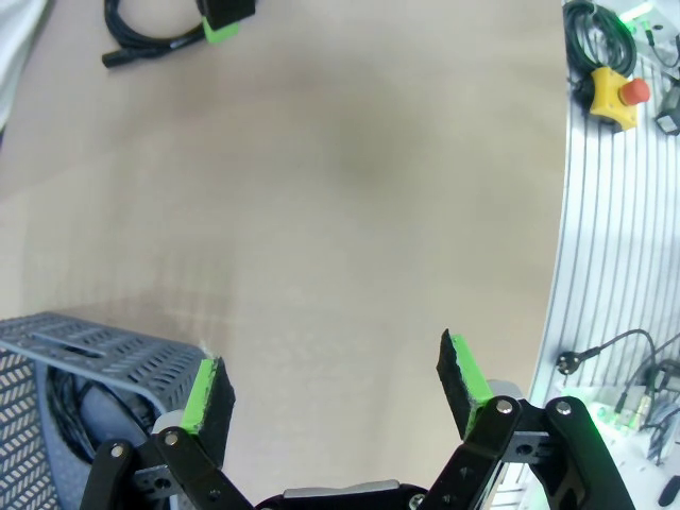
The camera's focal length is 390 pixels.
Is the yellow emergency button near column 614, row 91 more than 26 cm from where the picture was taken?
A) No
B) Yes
B)

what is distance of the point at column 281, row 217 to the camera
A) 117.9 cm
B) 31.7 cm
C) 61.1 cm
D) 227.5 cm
B)

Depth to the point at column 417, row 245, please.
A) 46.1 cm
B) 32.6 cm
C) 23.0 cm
B)

